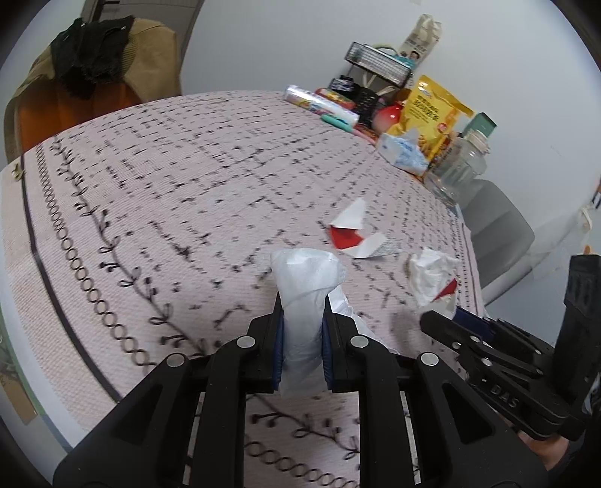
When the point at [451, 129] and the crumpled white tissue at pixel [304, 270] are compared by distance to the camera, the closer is the crumpled white tissue at pixel [304, 270].
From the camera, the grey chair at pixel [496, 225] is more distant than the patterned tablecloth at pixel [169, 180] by 463 mm.
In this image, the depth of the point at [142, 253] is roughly 142 mm.
